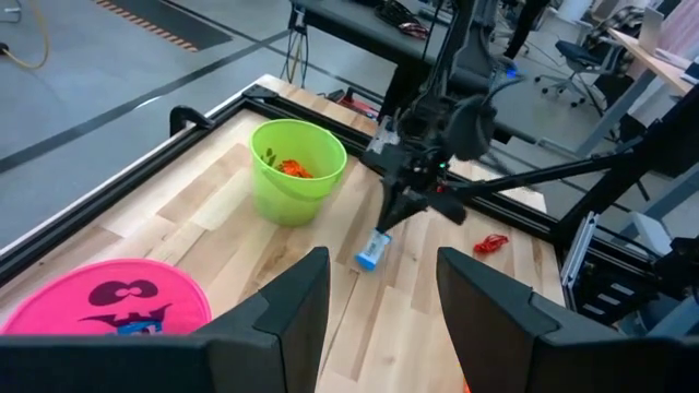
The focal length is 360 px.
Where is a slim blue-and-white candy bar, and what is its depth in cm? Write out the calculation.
Position in the image: (367, 258)
Edges: (362, 267), (383, 233)
Size in pixels = sqrt((383 - 362)**2 + (267 - 233)**2) = 40 px
Real size ~ 6.1 cm
Depth = focal length * real size / size in pixels = 360 * 6.1 / 40 = 54.9 cm
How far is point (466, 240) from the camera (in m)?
0.672
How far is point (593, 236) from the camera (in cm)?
75.2
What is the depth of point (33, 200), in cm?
140.2
